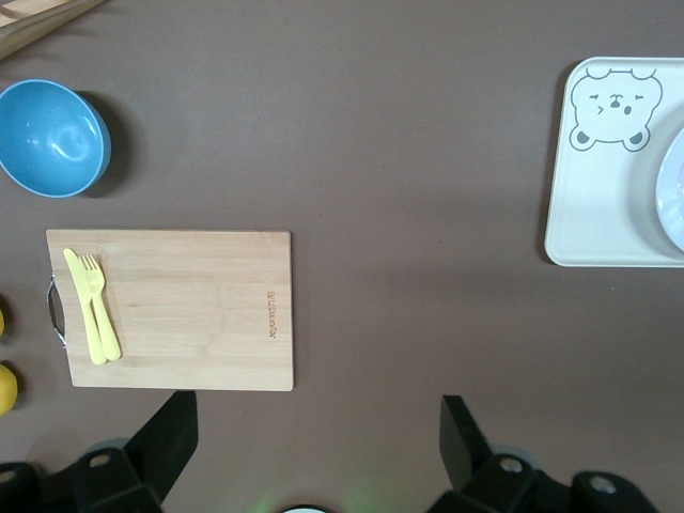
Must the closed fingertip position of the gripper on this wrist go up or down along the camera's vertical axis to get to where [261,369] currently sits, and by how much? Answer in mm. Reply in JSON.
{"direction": "down", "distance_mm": 96}

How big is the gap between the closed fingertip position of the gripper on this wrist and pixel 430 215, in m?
0.435

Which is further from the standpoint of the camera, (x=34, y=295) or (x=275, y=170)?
(x=34, y=295)

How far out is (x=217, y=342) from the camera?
0.594 m

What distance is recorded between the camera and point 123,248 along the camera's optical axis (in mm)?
560

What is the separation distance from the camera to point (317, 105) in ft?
1.727

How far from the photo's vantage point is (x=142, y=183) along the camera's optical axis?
0.551 m

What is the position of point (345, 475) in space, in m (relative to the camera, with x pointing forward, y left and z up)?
(0.663, -0.001, -0.344)

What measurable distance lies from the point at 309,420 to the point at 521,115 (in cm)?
52.8

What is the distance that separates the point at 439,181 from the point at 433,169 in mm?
18

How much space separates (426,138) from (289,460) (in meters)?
0.528

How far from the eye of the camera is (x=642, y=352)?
1.994ft

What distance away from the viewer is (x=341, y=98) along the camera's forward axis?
0.525m

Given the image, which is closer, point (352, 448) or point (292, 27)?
point (292, 27)

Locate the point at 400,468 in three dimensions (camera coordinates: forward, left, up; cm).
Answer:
(66.0, -8.8, -33.3)

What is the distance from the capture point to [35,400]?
632 millimetres

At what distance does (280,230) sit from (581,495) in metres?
0.502

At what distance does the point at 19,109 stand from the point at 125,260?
0.702 feet

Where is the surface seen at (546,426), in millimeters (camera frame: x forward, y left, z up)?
(639, -313, -258)

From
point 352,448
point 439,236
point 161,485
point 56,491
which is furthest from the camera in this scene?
point 352,448

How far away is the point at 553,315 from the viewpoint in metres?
0.595

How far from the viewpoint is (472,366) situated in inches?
24.22

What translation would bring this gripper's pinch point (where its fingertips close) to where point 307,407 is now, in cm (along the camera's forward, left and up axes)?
(46.8, 4.8, -16.2)

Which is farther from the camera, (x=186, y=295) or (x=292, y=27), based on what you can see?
(x=186, y=295)

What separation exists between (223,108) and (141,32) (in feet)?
0.430

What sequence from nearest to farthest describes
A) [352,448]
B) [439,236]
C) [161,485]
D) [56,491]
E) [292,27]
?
[56,491] < [161,485] < [292,27] < [439,236] < [352,448]

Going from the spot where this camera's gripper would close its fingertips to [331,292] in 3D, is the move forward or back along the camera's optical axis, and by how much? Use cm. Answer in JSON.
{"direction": "forward", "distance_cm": 42.4}
